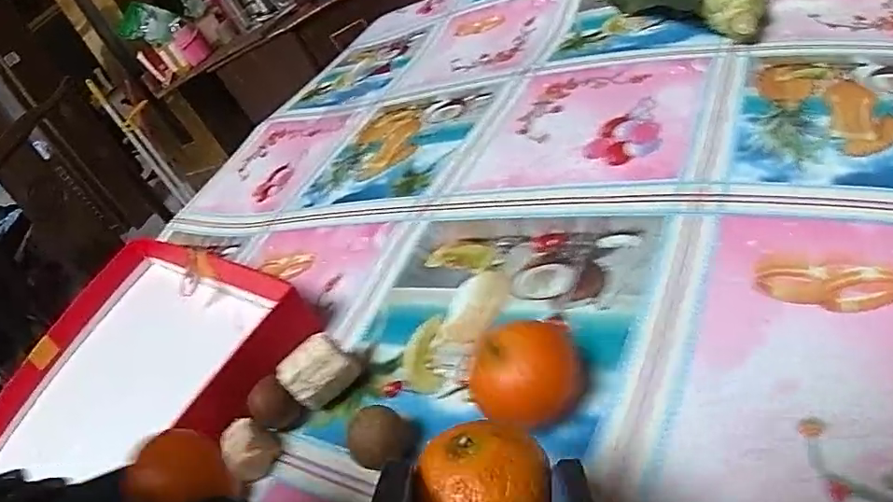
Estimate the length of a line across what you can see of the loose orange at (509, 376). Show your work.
Real size ≈ 3.7 cm
Edges: (466, 378), (586, 373)
Size in the image = √((586 − 466)² + (378 − 373)²) = 120 px
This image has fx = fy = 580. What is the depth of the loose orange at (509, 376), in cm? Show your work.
Distance = focal length × real size / size in the image = 580 × 3.7 / 120 = 17.9 cm
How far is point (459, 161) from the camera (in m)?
0.32
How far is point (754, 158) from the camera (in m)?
0.22
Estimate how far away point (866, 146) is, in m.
0.20
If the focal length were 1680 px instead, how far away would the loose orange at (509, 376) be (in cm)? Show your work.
Distance = focal length × real size / size in the image = 1680 × 3.7 / 120 = 51.8 cm
